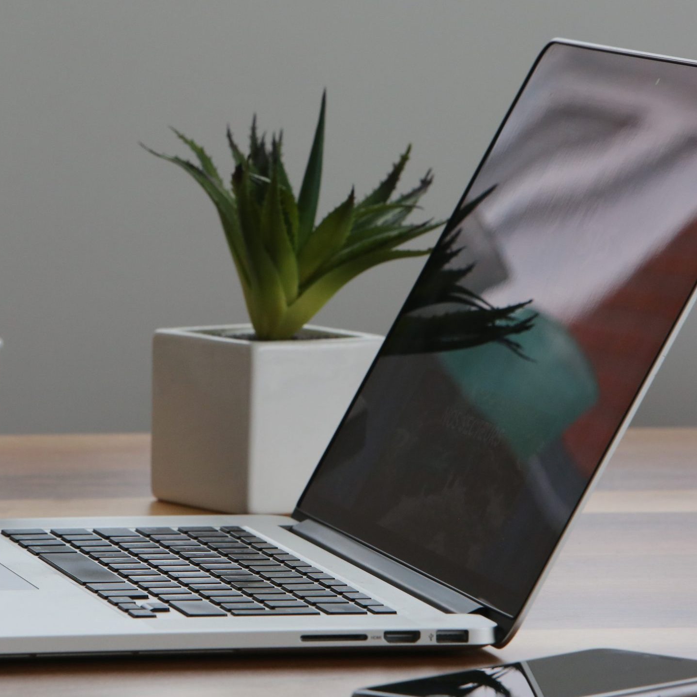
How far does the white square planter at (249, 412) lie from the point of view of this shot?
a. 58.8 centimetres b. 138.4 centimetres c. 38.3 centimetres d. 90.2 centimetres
d

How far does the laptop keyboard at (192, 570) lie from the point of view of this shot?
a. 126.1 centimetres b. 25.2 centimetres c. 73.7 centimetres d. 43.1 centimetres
c

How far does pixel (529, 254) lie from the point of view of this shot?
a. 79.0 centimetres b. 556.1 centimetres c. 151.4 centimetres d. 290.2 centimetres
a

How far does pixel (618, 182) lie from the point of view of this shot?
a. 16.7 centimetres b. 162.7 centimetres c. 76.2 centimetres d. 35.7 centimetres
c

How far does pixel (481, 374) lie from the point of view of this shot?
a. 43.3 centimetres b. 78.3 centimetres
b

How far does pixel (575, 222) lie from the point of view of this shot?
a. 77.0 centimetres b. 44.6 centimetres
a

